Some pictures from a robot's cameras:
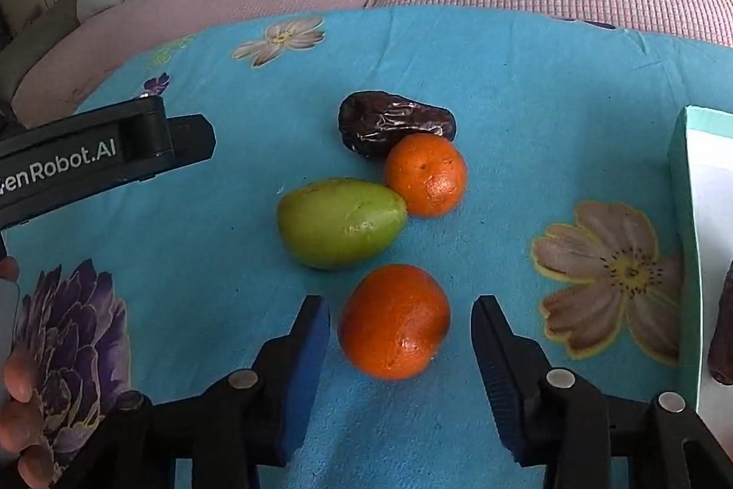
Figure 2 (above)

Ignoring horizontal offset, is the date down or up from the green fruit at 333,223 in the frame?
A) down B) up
B)
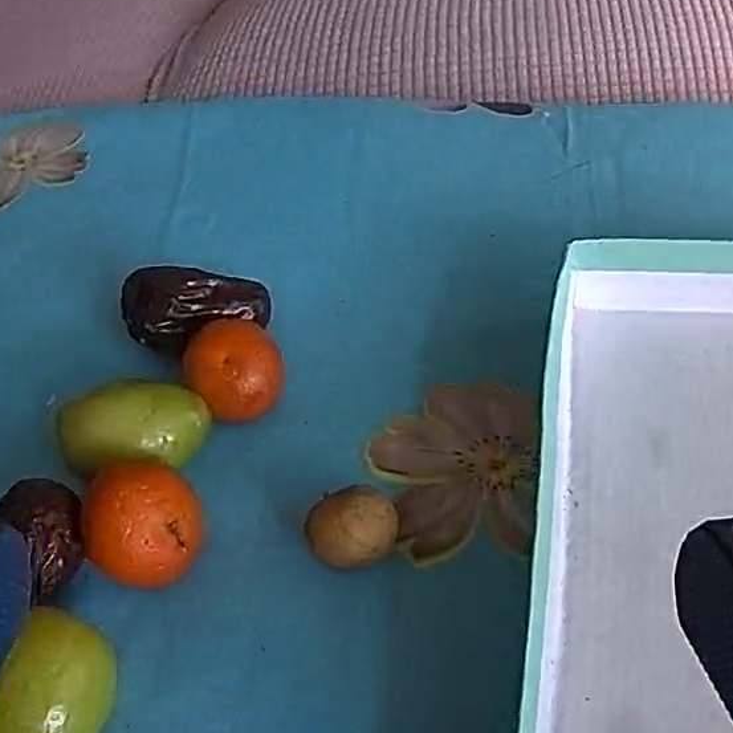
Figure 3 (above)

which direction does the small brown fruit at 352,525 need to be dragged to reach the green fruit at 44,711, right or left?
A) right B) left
B)
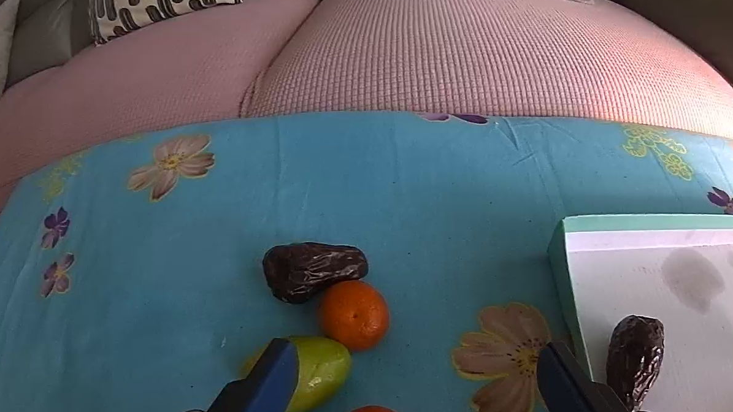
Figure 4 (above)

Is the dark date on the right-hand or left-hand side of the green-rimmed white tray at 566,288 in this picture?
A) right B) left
B)
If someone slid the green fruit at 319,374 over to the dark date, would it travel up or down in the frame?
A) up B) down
A)
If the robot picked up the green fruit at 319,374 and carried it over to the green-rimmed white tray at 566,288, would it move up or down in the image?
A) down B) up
B)
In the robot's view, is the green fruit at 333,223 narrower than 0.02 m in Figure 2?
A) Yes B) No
B)
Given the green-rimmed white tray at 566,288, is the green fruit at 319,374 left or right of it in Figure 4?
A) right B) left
B)
